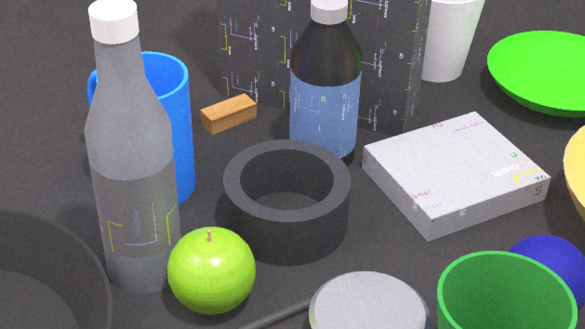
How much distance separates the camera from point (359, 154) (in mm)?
790

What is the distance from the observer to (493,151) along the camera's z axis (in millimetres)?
754

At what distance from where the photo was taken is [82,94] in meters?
0.86

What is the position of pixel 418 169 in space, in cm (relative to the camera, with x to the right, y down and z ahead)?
(10.7, 0.4, 73.3)

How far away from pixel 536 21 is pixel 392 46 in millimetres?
303

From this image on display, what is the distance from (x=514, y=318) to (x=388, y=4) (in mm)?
289

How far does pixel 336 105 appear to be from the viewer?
2.368ft

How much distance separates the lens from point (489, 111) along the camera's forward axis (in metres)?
0.85

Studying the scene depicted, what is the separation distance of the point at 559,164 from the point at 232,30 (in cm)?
32.6

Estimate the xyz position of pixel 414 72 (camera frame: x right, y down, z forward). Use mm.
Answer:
(111, -85, 785)

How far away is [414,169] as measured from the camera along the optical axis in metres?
0.73

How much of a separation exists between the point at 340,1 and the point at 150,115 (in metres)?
0.21

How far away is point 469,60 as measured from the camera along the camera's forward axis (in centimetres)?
91.8

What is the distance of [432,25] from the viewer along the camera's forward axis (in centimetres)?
83.6

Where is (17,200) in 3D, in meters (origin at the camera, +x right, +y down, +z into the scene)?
(-0.239, 0.031, 0.733)

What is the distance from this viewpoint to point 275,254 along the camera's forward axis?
67.1 cm
